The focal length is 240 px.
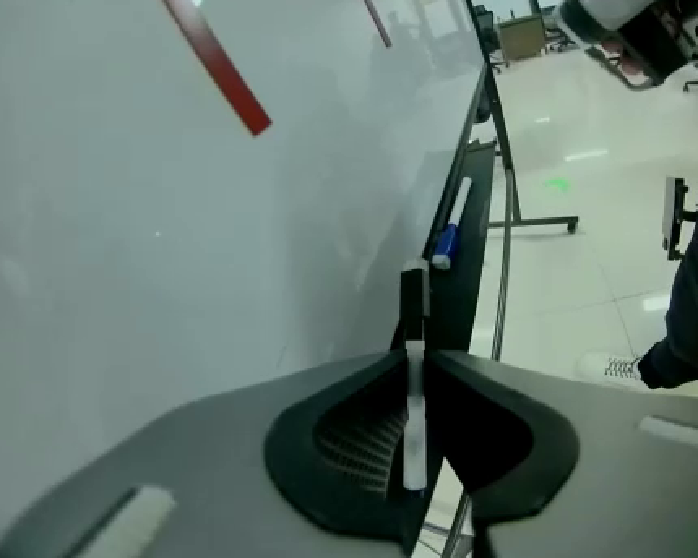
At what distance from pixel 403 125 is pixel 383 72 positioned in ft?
0.14

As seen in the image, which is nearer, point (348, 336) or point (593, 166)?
point (348, 336)

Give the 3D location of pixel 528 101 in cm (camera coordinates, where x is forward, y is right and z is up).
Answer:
(156.7, 170.5, 175.3)

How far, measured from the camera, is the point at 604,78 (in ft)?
3.61

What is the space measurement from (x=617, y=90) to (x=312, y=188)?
316.7 centimetres

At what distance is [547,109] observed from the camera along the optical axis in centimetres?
135.2

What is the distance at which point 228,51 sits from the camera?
0.214ft

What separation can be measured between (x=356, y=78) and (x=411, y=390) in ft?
0.56

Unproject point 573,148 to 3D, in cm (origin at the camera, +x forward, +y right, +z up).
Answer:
(102.4, 147.5, 84.7)

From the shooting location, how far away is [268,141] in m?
0.09

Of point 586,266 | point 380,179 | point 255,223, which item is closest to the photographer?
point 255,223

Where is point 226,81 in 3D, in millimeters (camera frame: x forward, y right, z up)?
(69, -48, 65)

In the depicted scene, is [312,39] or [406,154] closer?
[312,39]

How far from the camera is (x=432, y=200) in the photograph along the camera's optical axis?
19.5 cm

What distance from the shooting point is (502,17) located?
6.477 ft

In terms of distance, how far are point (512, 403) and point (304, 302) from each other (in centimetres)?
8.3

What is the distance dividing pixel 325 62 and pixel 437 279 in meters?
0.16

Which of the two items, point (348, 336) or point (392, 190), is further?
point (392, 190)

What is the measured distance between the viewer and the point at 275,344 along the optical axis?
0.10 meters

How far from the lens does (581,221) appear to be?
80.7 centimetres

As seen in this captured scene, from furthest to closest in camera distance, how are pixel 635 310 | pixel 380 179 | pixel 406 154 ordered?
pixel 635 310 > pixel 406 154 > pixel 380 179

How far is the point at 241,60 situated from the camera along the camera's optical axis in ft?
0.23

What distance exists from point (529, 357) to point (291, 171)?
0.95 metres
